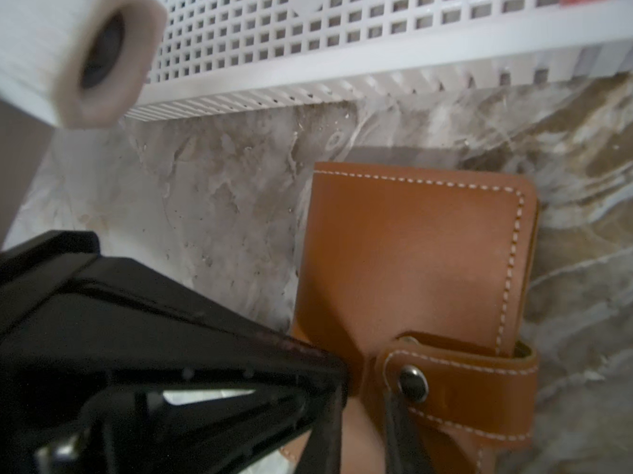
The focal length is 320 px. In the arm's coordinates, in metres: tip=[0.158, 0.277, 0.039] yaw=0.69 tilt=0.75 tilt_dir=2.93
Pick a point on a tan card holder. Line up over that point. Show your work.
Tan card holder: pixel (418, 241)
Where the gripper would land: (371, 401)
Gap right in the image ≈ 0.018 m
Gap up in the image ≈ 0.046 m
Image right, in the arm's axes = (cos(yaw), sin(yaw)) = (cos(0.69), sin(0.69)) = (0.771, 0.637)
Image up, in the arm's axes = (-sin(yaw), cos(yaw)) = (-0.637, 0.771)
Move = gap right × image right + gap up × image up = 0.018 × (0.771, 0.637) + 0.046 × (-0.637, 0.771) = (-0.015, 0.047) m
Target = tip + move = (0.158, 0.277) + (-0.015, 0.047) = (0.143, 0.324) m
Distance to move = √((-0.015)² + 0.047²) = 0.049 m
Lined up before the move (within 0.02 m)? 0.049 ≥ 0.02, so no
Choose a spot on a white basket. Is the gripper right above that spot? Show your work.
White basket: pixel (295, 24)
Where the gripper would land: (371, 401)
Gap right in the image ≈ -0.041 m
Gap up in the image ≈ 0.139 m
Image right, in the arm's axes = (cos(yaw), sin(yaw)) = (cos(0.69), sin(0.69)) = (0.771, 0.637)
Image up, in the arm's axes = (-sin(yaw), cos(yaw)) = (-0.637, 0.771)
Move = gap right × image right + gap up × image up = -0.041 × (0.771, 0.637) + 0.139 × (-0.637, 0.771) = (-0.120, 0.081) m
Target = tip + move = (0.158, 0.277) + (-0.120, 0.081) = (0.038, 0.358) m
Distance to move = √((-0.120)² + 0.081²) = 0.145 m
Lined up (within 0.02 m)? 0.145 ≥ 0.02, so no
